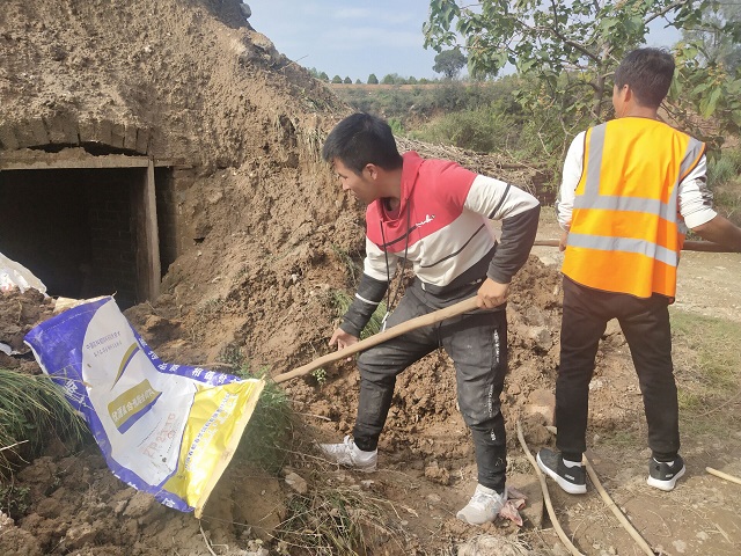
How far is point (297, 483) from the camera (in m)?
2.572
